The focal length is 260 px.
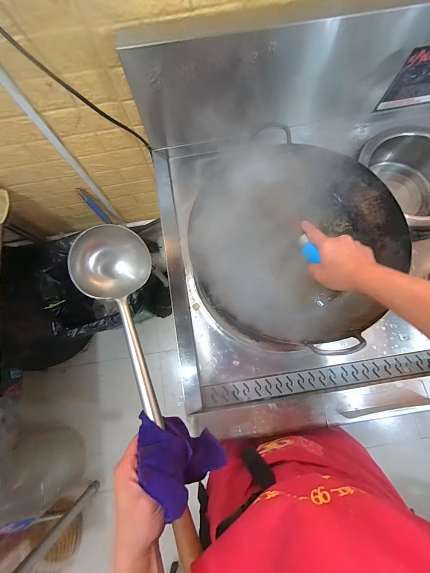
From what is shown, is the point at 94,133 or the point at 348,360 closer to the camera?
the point at 348,360

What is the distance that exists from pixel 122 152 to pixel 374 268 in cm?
74.6

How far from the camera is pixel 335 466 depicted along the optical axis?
0.42 m

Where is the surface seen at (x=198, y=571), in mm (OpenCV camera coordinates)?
(-17, 291, 265)

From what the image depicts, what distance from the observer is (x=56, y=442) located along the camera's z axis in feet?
3.93

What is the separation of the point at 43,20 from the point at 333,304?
71.1 cm

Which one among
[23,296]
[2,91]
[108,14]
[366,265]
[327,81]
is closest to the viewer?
[366,265]

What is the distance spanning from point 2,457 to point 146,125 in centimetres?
129.2

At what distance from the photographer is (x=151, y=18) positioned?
472mm

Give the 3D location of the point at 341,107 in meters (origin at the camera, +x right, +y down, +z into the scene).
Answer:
(0.413, -0.584, 0.845)

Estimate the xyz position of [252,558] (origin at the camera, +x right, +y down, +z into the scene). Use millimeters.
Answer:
(34, 249, 238)

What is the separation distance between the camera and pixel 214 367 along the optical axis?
0.62m

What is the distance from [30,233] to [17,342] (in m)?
0.49

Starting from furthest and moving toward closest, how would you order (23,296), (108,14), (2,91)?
(23,296), (2,91), (108,14)

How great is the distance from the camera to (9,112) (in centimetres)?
59.6

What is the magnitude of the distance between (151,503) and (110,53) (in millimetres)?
758

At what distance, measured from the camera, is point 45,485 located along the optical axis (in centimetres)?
92.3

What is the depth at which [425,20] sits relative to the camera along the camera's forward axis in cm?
64.1

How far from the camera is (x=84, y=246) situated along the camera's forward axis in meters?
0.42

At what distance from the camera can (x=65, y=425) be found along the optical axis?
4.058 feet

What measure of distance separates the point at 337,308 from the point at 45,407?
135.3 centimetres

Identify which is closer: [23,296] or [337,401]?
[337,401]
